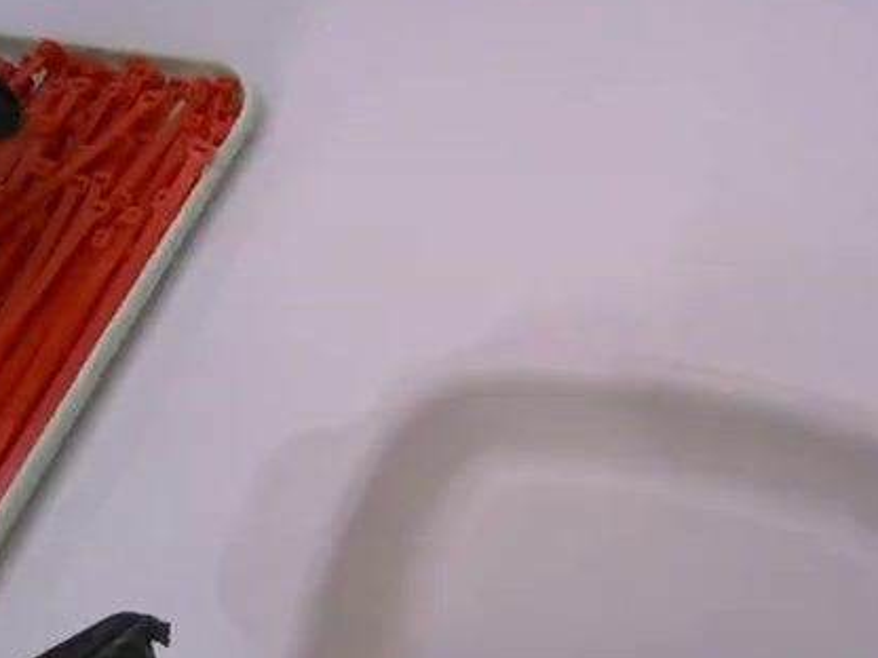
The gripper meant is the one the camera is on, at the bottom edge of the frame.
In this image, the white dish at (657,553) sits on the gripper's right.
The white dish at (657,553) lies ahead of the gripper tips, along the gripper axis, by 5 inches.
